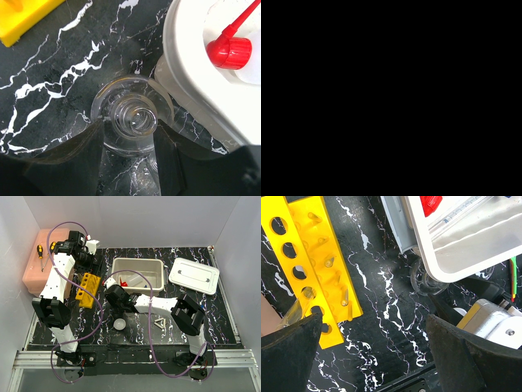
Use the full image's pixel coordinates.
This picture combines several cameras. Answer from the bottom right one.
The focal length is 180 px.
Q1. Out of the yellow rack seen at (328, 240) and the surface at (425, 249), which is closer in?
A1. The surface at (425, 249).

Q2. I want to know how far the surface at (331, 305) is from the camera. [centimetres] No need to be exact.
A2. Roughly 30 centimetres.

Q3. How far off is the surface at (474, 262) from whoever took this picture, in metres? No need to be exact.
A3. Roughly 0.23 metres.

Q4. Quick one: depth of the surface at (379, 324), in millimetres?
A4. Roughly 394 millimetres.

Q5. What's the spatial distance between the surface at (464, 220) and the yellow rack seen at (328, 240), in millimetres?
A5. Roughly 260 millimetres.

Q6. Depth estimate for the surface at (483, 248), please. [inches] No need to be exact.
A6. Roughly 10 inches.

